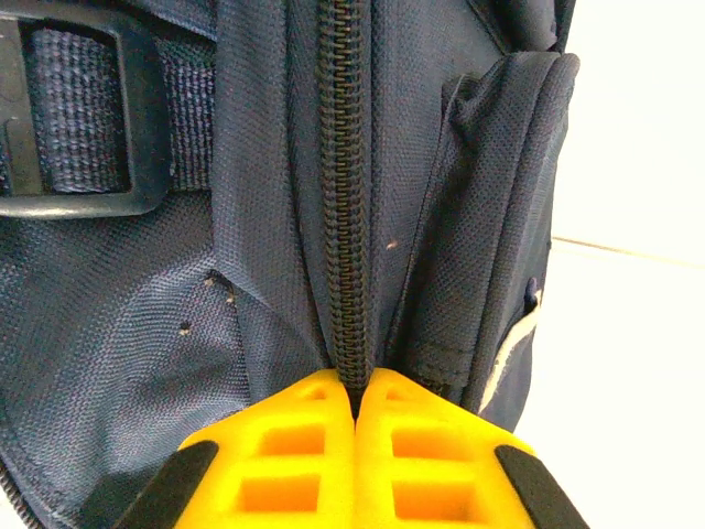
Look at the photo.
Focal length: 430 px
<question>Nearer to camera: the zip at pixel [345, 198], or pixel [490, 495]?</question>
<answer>Pixel [490, 495].</answer>
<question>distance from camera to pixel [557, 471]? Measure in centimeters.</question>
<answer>About 58.1cm.</answer>
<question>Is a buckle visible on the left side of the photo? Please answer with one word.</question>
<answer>Yes</answer>
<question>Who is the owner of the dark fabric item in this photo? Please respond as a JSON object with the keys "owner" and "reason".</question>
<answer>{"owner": null, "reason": "The owner cannot be determined from the photo."}</answer>
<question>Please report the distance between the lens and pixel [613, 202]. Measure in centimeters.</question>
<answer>About 62.0cm.</answer>
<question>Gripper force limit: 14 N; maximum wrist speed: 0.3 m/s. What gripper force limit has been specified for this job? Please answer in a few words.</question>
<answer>14 N</answer>
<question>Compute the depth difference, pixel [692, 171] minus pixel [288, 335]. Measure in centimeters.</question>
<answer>About 42.2cm.</answer>
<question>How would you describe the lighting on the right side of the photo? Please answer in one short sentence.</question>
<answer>The right side is very bright and appears overexposed.</answer>
